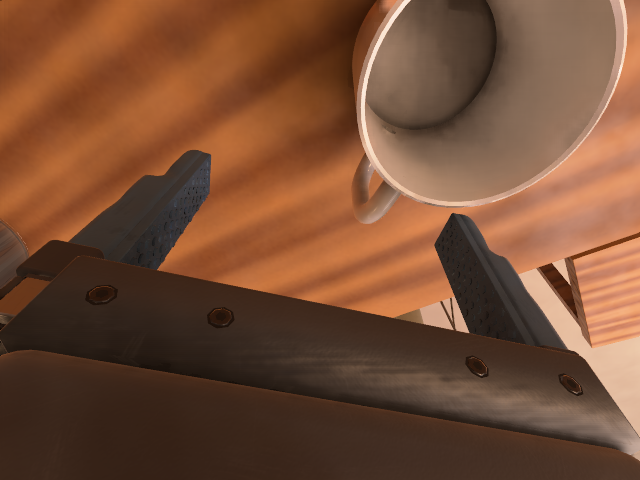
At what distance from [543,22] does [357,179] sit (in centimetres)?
11.1

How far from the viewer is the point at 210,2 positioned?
18.6 cm

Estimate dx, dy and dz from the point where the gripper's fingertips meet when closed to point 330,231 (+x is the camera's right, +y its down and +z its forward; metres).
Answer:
(0.004, 0.010, 0.124)

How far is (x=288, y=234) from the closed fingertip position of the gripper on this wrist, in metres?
0.133

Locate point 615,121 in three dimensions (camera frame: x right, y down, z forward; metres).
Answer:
(0.195, -0.078, 0.214)

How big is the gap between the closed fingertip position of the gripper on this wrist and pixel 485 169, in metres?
0.076

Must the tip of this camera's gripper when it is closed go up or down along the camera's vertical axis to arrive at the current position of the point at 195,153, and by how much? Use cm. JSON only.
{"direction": "up", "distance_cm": 1.8}

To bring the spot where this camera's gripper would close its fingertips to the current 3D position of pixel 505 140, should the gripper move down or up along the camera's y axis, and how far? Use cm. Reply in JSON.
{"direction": "up", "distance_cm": 3.2}

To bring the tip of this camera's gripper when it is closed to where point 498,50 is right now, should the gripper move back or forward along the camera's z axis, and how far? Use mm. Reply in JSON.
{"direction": "forward", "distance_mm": 34}

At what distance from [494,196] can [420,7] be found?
11.7 centimetres

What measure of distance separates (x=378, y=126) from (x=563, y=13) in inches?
3.59

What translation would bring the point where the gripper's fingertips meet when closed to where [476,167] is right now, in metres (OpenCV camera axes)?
(0.072, -0.018, 0.009)

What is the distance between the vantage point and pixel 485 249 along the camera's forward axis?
0.129m

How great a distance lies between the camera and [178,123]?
0.746ft

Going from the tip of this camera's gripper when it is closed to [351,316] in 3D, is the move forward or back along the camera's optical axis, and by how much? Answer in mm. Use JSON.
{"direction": "back", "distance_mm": 85}

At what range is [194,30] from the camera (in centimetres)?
19.4

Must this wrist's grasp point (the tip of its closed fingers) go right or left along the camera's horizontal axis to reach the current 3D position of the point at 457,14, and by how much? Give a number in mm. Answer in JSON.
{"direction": "right", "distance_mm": 71}

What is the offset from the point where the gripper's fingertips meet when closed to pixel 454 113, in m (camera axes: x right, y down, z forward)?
(0.082, -0.064, 0.058)

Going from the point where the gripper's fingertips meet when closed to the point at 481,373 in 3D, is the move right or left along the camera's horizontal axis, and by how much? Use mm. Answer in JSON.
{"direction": "right", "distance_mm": 26}

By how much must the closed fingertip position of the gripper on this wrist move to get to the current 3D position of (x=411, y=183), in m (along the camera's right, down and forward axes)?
(0.037, -0.008, -0.003)
